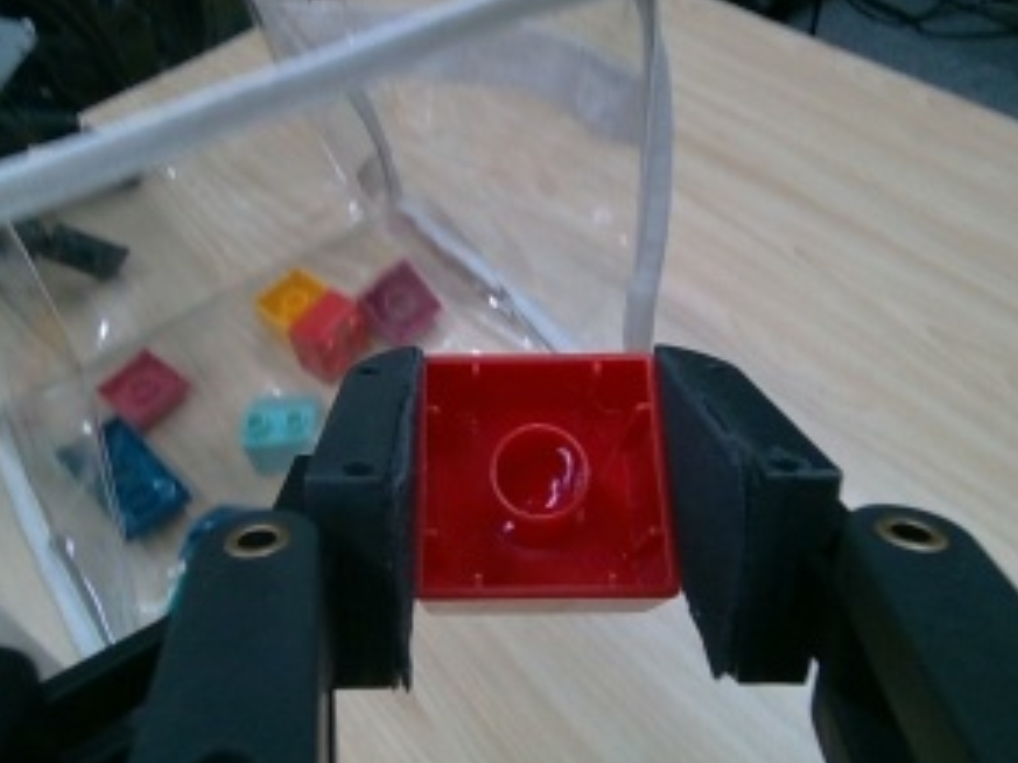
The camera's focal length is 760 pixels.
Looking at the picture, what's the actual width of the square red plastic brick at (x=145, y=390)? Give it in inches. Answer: Roughly 1.3 inches.
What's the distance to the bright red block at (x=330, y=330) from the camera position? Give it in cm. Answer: Roughly 35.2 centimetres.
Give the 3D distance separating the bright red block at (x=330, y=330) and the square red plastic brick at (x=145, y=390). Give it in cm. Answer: Roughly 9.7 centimetres.
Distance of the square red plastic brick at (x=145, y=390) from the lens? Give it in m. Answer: Roughly 0.365 metres.
